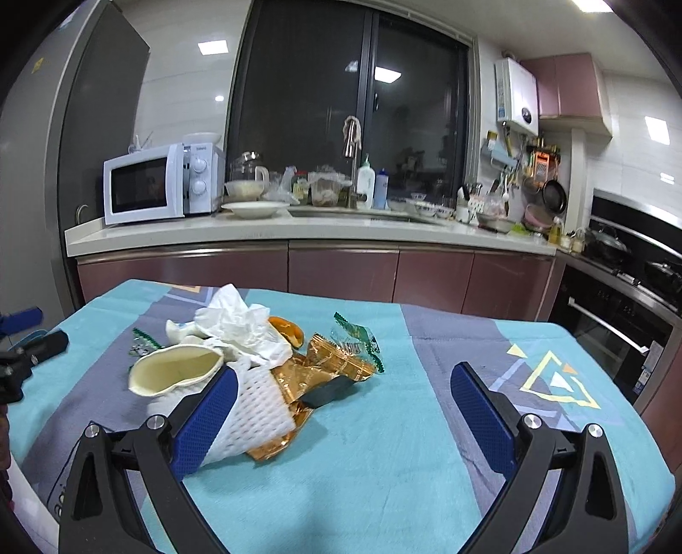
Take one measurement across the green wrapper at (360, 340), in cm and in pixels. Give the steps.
Real span ≈ 3.3 cm
Edges: (352, 353), (368, 329)
Span in the image = √((368 - 352)² + (353 - 329)²) = 29 px
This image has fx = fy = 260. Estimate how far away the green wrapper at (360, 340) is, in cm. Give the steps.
Distance from the camera = focal length × real span / span in the image = 260 × 3.3 / 29 = 29.6 cm
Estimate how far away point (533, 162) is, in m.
1.454
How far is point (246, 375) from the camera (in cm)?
20.2
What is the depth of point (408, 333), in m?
0.364
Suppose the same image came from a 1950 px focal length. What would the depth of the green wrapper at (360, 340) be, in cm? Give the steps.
Distance from the camera = focal length × real span / span in the image = 1950 × 3.3 / 29 = 221.9 cm
